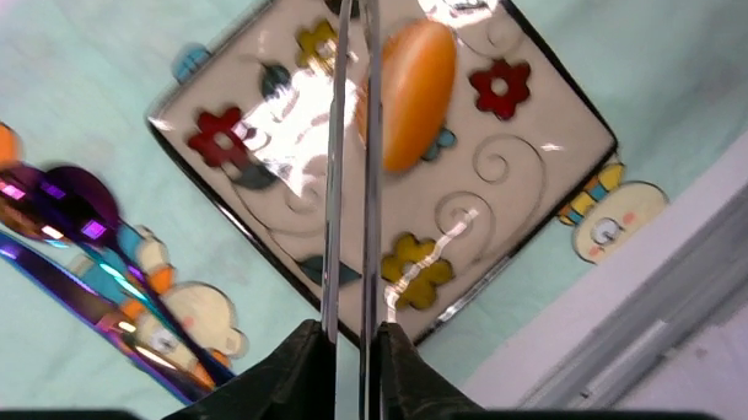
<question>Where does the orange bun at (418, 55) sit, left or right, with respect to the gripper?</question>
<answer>right</answer>
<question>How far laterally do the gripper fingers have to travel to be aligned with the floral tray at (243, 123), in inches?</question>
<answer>left: 2.8 in</answer>
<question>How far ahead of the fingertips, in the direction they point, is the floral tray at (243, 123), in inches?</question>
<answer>6.8 in</answer>
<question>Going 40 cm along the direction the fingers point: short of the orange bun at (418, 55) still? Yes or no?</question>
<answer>no</answer>
